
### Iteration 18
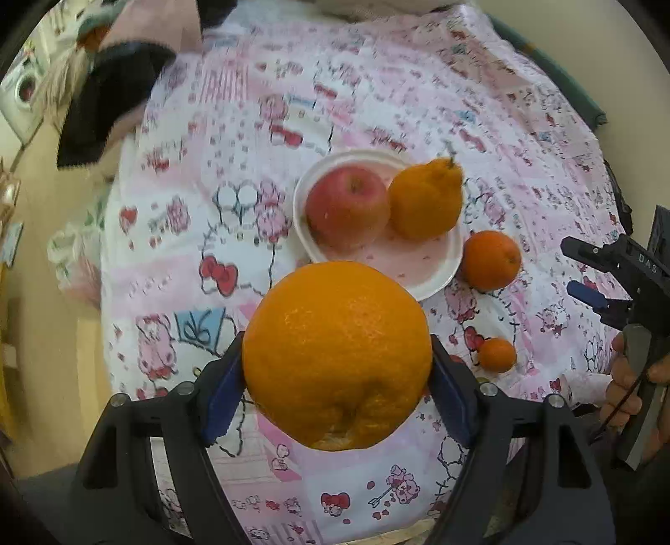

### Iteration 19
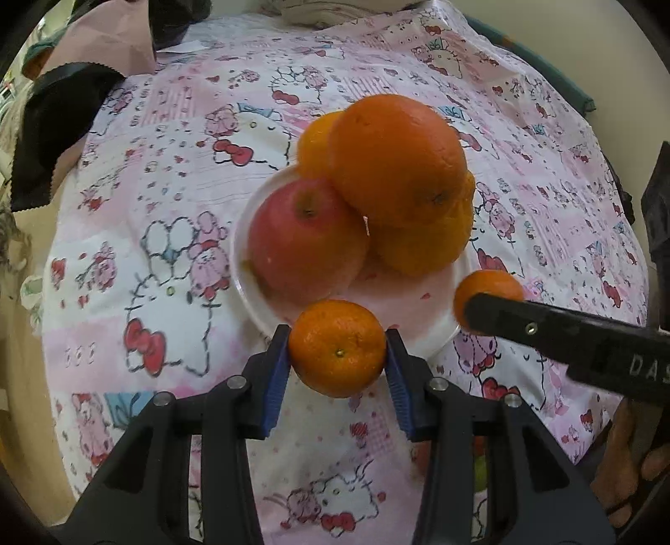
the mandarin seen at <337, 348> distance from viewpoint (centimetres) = 10

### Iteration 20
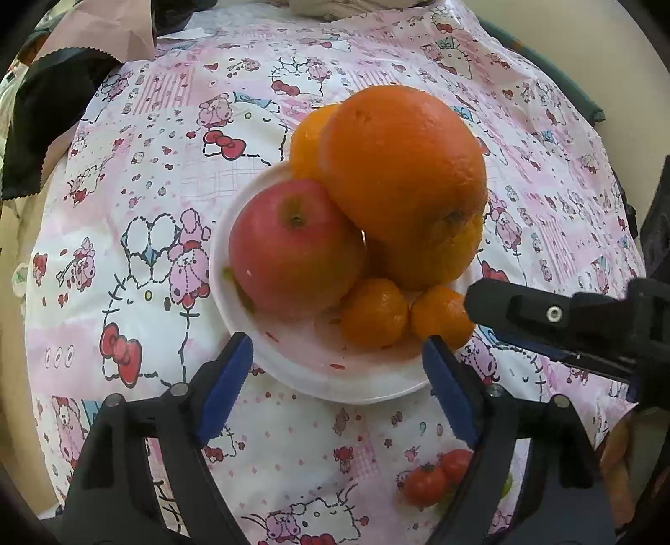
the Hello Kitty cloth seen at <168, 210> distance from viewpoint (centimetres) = 18
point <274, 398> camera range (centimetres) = 14
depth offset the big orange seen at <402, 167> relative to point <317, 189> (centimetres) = -5

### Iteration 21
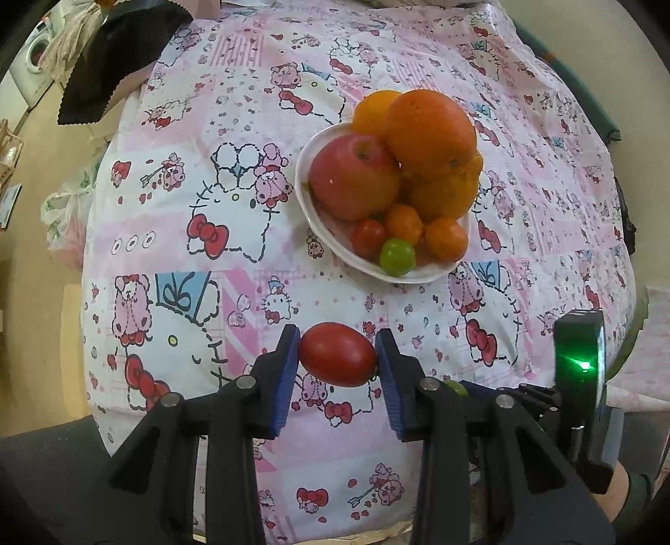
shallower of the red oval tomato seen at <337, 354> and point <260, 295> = red oval tomato seen at <337, 354>
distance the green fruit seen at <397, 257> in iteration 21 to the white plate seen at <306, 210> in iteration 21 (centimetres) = 9
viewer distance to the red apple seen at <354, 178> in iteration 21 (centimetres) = 20
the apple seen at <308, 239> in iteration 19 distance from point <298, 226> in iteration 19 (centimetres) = 1
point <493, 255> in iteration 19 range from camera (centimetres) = 25
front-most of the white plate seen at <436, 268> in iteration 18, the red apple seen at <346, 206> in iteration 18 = red apple
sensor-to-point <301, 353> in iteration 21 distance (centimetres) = 11
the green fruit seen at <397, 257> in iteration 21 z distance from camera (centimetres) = 21
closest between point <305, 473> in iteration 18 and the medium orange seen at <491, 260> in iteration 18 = point <305, 473> in iteration 18
